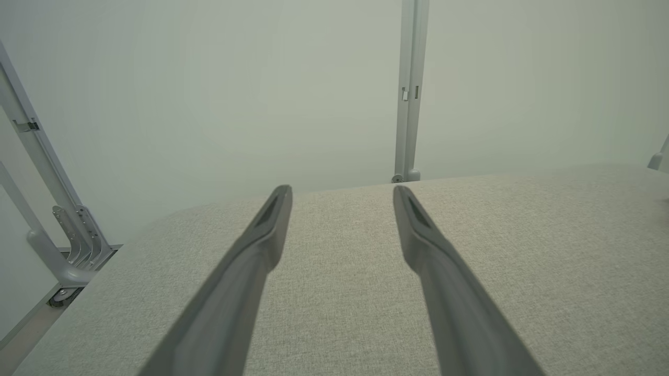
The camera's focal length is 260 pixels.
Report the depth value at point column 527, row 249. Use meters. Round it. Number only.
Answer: 0.31
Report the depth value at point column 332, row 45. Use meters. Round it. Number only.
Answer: 0.64
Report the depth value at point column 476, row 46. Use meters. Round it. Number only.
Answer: 0.68
